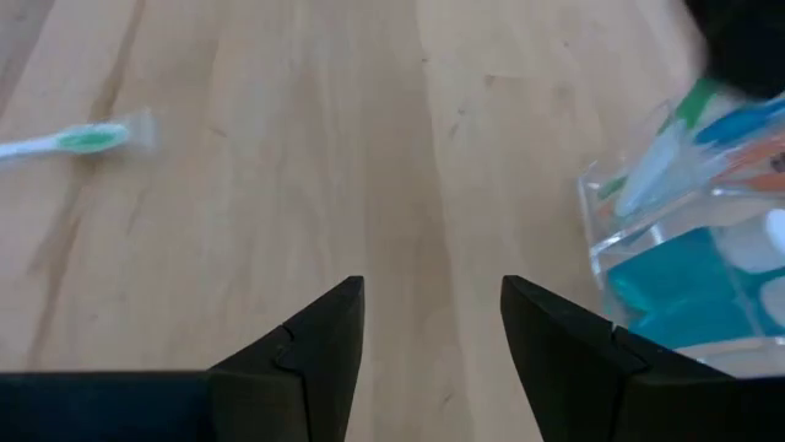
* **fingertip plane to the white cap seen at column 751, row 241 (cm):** 5.3
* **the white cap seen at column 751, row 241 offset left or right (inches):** right by 5.3
